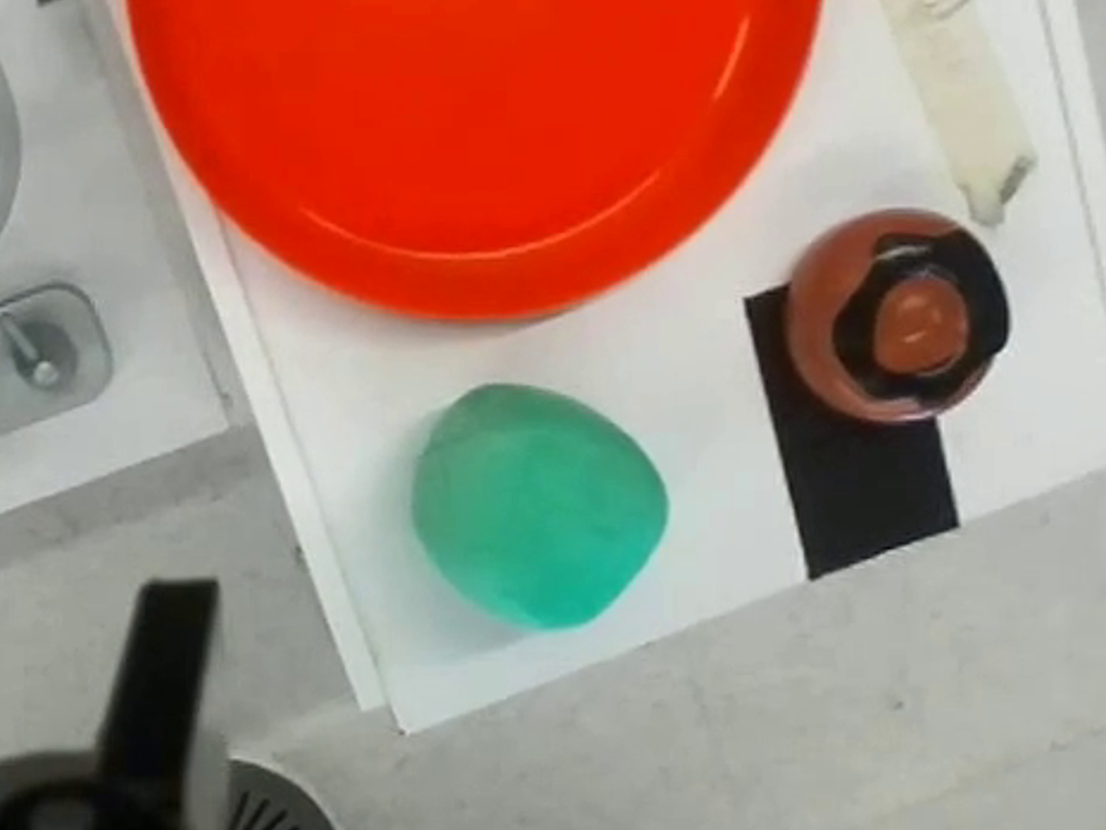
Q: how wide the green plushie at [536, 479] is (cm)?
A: around 6.3 cm
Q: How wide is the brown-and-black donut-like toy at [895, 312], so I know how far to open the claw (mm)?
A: around 60 mm
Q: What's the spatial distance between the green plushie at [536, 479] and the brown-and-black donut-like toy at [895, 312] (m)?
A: around 0.114 m
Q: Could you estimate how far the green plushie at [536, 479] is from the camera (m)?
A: around 0.442 m
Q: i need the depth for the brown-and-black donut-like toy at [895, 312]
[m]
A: around 0.474 m
